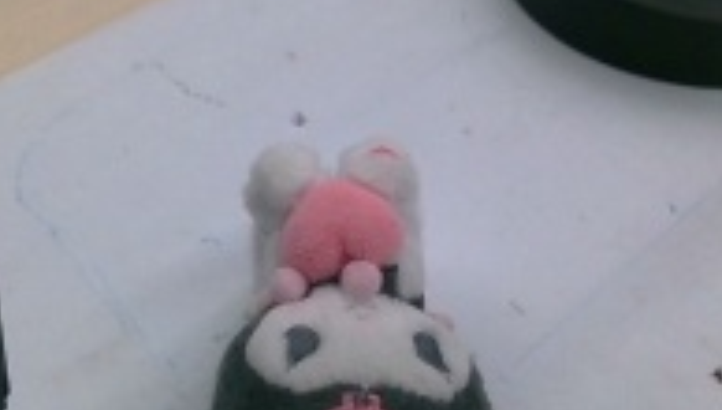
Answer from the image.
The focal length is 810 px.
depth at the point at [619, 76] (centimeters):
30.2
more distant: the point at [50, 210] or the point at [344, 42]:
point at [344, 42]
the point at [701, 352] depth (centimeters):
23.4
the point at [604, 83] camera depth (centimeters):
30.0
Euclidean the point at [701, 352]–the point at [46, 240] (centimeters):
20.1
